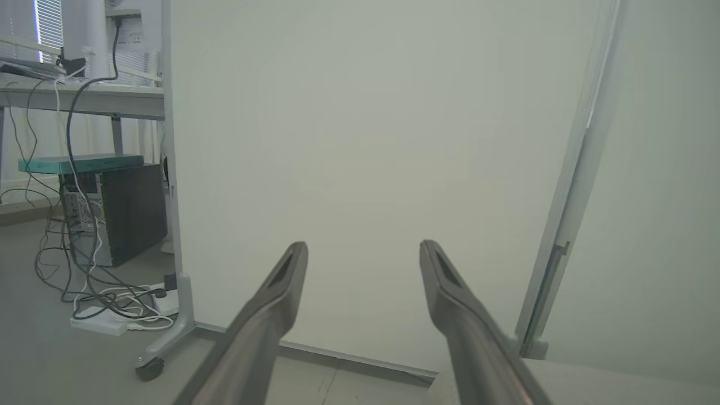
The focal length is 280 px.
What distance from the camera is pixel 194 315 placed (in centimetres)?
87.2

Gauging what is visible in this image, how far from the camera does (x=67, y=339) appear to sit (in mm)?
830

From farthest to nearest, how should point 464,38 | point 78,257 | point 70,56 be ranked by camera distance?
point 78,257
point 70,56
point 464,38

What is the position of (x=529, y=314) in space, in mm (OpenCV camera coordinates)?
(425, 225, 692)

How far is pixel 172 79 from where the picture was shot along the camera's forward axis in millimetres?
684

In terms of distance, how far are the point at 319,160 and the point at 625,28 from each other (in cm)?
68.3

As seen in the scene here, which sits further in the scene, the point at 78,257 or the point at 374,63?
the point at 78,257

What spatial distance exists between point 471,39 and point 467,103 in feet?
0.410

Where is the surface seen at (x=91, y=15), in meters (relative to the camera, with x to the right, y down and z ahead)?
(-0.829, -0.649, 0.793)

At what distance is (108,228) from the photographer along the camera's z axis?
124.0 centimetres

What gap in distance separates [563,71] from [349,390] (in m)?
0.934

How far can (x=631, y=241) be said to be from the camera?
1.996 feet

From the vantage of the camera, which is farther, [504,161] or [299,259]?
[504,161]

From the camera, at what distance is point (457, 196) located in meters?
0.649

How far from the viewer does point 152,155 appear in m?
3.023

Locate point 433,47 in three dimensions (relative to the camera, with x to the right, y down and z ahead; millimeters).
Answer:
(154, -376, 577)

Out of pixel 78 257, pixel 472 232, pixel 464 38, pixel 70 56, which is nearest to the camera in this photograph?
pixel 464 38

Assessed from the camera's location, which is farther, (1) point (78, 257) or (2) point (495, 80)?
(1) point (78, 257)

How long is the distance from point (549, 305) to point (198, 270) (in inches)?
37.98

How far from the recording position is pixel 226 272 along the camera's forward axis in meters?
0.806

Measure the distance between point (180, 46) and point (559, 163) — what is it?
930mm

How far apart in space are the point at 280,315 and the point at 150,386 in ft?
3.036

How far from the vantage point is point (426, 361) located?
30.38 inches
